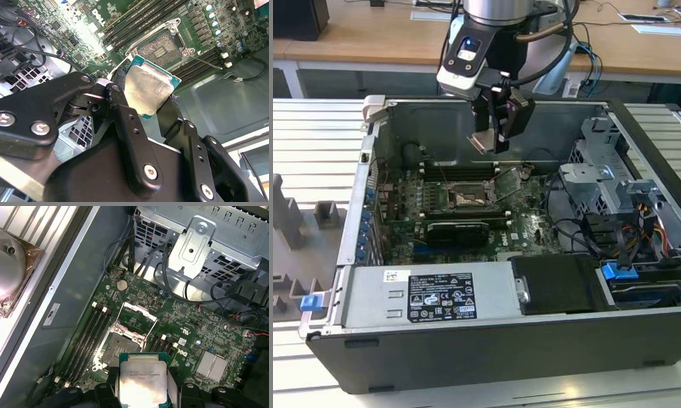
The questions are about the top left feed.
Say the depth of pixel (244, 109). Use cm. Leave out the unit.
Answer: 22.4
is pixel (68, 6) nearer to camera compared to the cpu at pixel (147, 88)
Return a boolean.
Answer: false
What's the distance to pixel (241, 57) from the camera position (cm)? Leave out the unit.
Answer: 28.7
Distance of pixel (99, 7) from camera < 49cm? Return a boolean.
Answer: true
depth from camera for pixel (51, 16)
Use cm. Leave out the unit.
Answer: 25.4
Nearer to camera: pixel (45, 65), or pixel (144, 32)?
Answer: pixel (144, 32)
